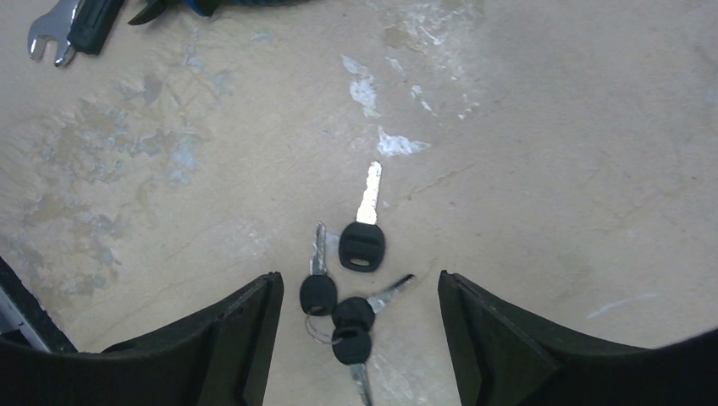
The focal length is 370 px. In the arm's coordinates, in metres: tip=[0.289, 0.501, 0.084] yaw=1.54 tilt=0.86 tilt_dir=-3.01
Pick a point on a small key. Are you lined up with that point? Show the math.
Small key: pixel (317, 291)
Where the gripper would land if lowered straight down: (381, 281)
Gap right in the image: about -0.036 m
Gap up in the image: about -0.006 m
Image right, in the arm's axes = (cos(yaw), sin(yaw)) = (cos(1.54), sin(1.54)) = (0.031, 1.000)
Image up, in the arm's axes = (-sin(yaw), cos(yaw)) = (-1.000, 0.031)
Move = gap right * image right + gap up * image up = -0.036 * (0.031, 1.000) + (-0.006) * (-1.000, 0.031) = (0.005, -0.036) m
Target = tip + move = (0.289, 0.501) + (0.005, -0.036) = (0.294, 0.465) m
Distance to move = sqrt(0.005^2 + (-0.036)^2) = 0.036 m
Lined up (within 0.02 m)? 0.036 >= 0.02, so no
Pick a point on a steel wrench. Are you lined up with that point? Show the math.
Steel wrench: pixel (51, 25)
Where the gripper would land if lowered straight down: (381, 281)
Gap right in the image: about -0.223 m
Gap up in the image: about 0.171 m
Image right, in the arm's axes = (cos(yaw), sin(yaw)) = (cos(1.54), sin(1.54)) = (0.031, 1.000)
Image up, in the arm's axes = (-sin(yaw), cos(yaw)) = (-1.000, 0.031)
Move = gap right * image right + gap up * image up = -0.223 * (0.031, 1.000) + 0.171 * (-1.000, 0.031) = (-0.178, -0.218) m
Target = tip + move = (0.289, 0.501) + (-0.178, -0.218) = (0.111, 0.283) m
Distance to move = sqrt((-0.178)^2 + (-0.218)^2) = 0.281 m
Lined up (within 0.02 m)? 0.281 >= 0.02, so no
